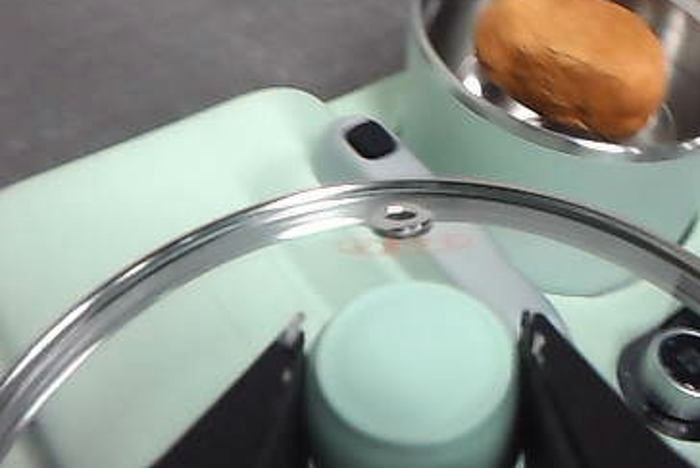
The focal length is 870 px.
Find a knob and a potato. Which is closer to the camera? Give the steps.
Knob: at (683, 366), depth ≈ 34.3 cm
Potato: at (574, 54), depth ≈ 38.2 cm
Depths: 34.3 < 38.2
Closer to the camera: knob
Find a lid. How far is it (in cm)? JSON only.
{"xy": [333, 361], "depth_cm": 11.3}
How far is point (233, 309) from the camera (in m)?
0.320
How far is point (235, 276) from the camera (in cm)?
32.9
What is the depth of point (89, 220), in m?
0.352
